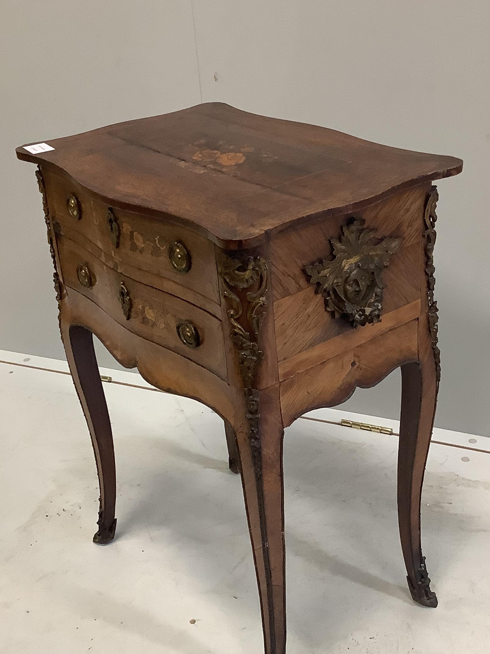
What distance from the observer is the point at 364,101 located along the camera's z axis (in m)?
1.81

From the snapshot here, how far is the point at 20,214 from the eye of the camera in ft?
7.99

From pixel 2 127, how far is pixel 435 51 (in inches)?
47.9

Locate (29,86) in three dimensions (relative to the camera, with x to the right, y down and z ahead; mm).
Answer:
(-552, -616, 2260)

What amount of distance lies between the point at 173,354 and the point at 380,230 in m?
0.36

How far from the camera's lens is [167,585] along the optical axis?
5.45 feet

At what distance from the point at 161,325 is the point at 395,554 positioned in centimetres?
71

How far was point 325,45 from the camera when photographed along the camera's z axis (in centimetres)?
180

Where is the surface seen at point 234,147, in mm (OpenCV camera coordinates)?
(-16, -284, 1393)

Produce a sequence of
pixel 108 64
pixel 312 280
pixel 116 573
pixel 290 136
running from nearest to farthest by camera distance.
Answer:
pixel 312 280 → pixel 290 136 → pixel 116 573 → pixel 108 64

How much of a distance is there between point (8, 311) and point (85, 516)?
928mm

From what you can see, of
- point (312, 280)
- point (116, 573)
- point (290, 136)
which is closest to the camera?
point (312, 280)

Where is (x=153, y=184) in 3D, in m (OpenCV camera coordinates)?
(-0.13, -0.20, 1.26)

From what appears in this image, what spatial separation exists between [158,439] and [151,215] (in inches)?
41.8

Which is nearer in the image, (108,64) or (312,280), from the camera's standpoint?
(312,280)

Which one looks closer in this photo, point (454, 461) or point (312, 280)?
point (312, 280)

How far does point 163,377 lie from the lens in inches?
53.8

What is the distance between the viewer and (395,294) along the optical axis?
129 centimetres

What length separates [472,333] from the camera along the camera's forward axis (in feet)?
6.19

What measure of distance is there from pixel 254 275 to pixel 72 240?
530 millimetres

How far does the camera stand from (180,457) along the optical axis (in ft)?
6.77

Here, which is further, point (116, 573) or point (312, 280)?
point (116, 573)

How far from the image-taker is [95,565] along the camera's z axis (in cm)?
173
